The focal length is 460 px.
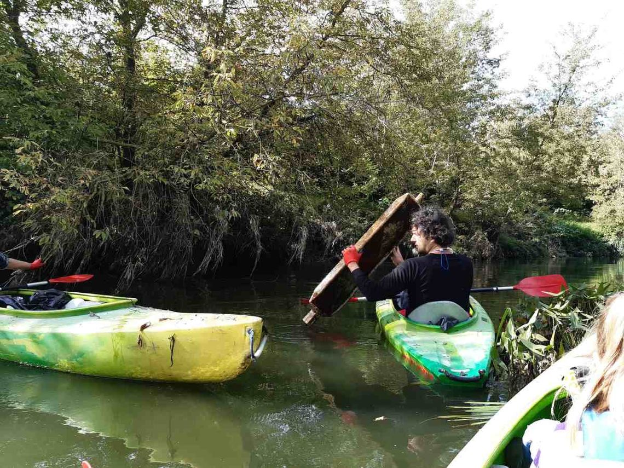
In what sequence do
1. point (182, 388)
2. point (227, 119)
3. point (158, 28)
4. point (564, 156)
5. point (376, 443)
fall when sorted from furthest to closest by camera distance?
point (564, 156), point (158, 28), point (227, 119), point (182, 388), point (376, 443)

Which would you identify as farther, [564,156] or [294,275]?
[564,156]

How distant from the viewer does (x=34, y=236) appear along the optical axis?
7.41 metres

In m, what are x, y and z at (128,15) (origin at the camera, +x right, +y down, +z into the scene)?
(-3.17, -3.77, 8.00)

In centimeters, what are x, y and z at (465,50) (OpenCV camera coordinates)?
(642, -769, 1938)

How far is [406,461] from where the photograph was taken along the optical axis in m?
2.56

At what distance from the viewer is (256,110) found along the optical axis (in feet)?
23.9

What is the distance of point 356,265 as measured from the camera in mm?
3986

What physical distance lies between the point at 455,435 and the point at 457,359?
0.71 metres

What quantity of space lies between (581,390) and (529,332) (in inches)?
86.0

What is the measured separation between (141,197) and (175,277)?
92.9 inches

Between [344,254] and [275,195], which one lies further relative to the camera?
[275,195]

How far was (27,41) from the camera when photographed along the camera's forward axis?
277 inches

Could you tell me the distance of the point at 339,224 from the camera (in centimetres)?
1104

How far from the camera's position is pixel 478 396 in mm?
3479

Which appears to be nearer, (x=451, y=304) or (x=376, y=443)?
(x=376, y=443)

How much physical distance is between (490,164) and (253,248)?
10.3m

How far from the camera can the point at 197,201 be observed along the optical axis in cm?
846

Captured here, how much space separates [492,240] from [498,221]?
980 millimetres

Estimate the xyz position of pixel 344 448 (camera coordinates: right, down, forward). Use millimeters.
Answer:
(188, 1258, 2717)

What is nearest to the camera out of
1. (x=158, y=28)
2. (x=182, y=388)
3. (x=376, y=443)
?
(x=376, y=443)

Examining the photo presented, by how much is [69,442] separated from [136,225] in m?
5.33

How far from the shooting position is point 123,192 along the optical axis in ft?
21.9
